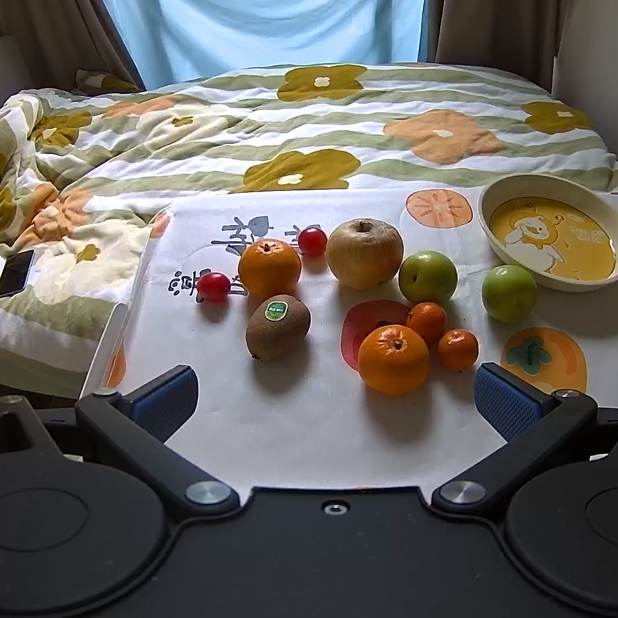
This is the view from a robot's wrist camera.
Determine whether the kiwi is narrower than 4 centimeters.
no
How far from the camera would you say the flowered quilt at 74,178 is in cm?
The depth is 97.5 centimeters.
As seen in the photo, which lies farther from the camera: the kiwi or the dark phone at 13,278?
Farther: the dark phone
For the log: distance between the kiwi at 277,327 and the flowered quilt at 74,178 in cm?
Approximately 94.0 centimeters.
